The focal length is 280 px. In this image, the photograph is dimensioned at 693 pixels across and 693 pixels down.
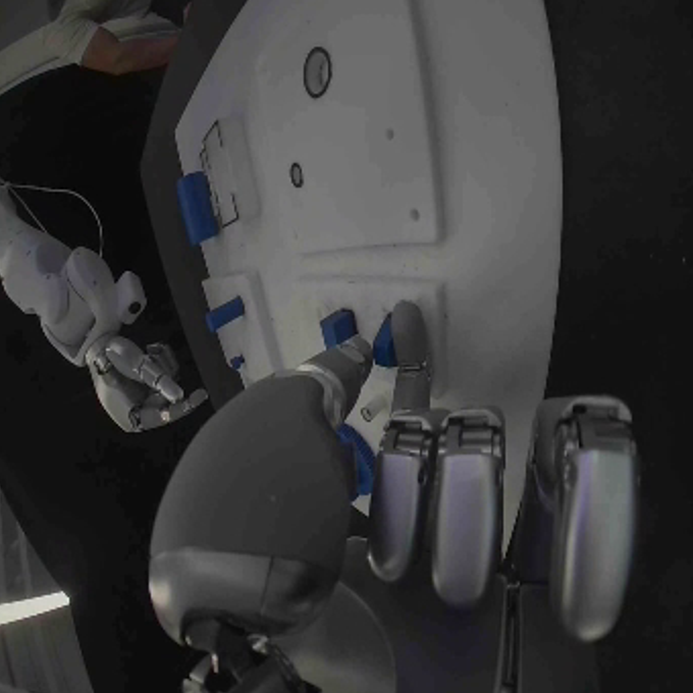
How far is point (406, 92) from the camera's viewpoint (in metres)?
0.093

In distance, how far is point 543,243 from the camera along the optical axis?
0.278 ft

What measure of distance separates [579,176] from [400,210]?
74 mm

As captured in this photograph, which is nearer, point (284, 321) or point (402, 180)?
point (402, 180)

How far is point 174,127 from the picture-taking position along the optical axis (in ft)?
0.994

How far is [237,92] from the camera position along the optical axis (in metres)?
0.179

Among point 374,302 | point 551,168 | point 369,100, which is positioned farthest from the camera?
point 374,302

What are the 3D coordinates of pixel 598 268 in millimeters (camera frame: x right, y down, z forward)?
(93, -26, 75)

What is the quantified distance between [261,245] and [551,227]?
0.678ft

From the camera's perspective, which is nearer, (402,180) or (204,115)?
(402,180)

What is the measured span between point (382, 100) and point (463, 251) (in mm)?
63

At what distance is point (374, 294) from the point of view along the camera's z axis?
0.471 feet

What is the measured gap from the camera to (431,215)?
107 mm

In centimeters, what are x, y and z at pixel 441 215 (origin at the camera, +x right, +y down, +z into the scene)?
(4.0, -4.6, 10.8)

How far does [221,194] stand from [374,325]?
0.165 m

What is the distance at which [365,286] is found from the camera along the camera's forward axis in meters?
0.145

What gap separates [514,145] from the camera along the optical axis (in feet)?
0.263

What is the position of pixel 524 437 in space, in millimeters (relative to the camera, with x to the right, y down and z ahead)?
(88, 34, 114)

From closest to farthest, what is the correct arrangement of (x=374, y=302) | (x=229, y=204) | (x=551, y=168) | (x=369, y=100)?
(x=551, y=168) < (x=369, y=100) < (x=374, y=302) < (x=229, y=204)

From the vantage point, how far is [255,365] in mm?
280

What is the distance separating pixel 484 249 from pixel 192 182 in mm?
277

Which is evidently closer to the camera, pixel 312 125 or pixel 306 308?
pixel 312 125

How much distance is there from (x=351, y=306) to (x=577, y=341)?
0.382ft
